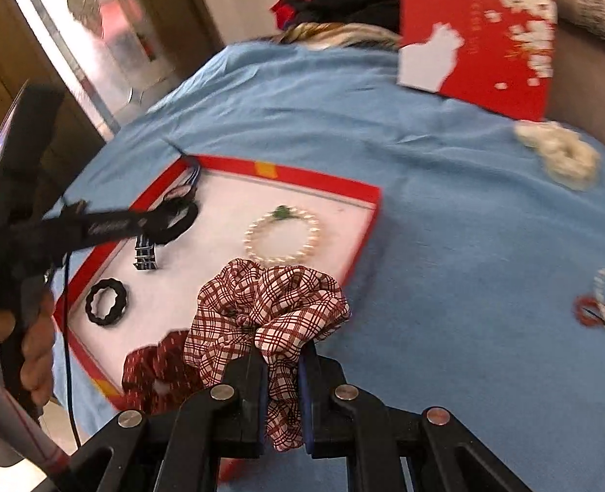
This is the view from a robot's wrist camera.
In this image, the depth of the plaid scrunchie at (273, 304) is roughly 0.125 m.
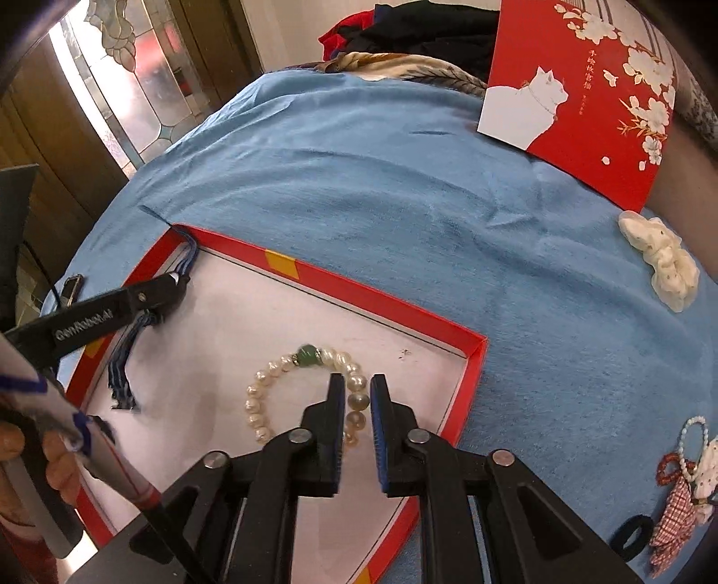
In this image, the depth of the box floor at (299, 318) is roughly 0.168 m.
